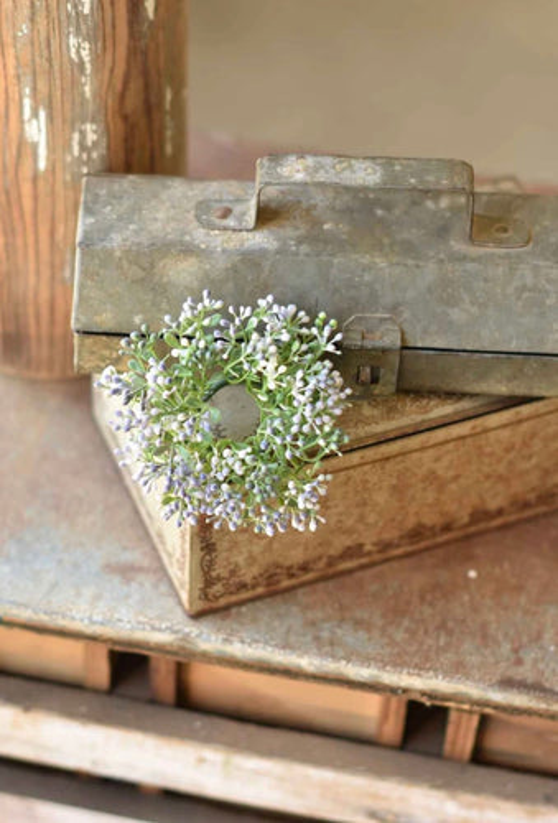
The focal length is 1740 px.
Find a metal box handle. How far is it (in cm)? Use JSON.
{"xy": [338, 178], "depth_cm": 84.1}
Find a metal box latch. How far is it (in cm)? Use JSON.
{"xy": [371, 354], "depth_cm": 81.5}
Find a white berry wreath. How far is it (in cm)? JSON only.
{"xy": [193, 420], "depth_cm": 76.4}
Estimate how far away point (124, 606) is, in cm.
87.9
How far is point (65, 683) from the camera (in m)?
0.964
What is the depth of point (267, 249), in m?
0.827
